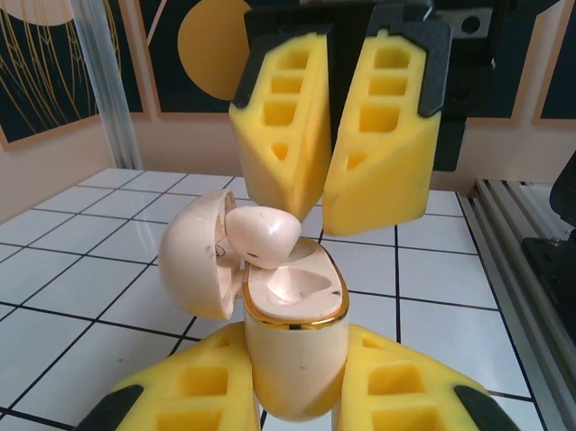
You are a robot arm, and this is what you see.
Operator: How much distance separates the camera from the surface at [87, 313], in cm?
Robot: It's 37.4 cm away.
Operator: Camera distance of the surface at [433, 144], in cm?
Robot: About 9.4 cm.
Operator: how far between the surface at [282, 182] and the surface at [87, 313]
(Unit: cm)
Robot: ~36.9 cm
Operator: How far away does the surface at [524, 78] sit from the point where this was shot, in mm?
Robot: It's 563 mm away.
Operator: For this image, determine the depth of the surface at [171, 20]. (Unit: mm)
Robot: The surface at [171, 20] sits about 659 mm away.
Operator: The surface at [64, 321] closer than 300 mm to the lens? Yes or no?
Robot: no
